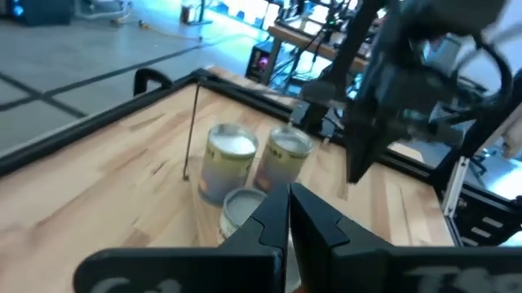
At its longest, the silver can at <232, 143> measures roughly 114 mm.
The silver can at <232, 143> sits 339 mm from the camera.
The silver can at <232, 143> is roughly 63 mm across.
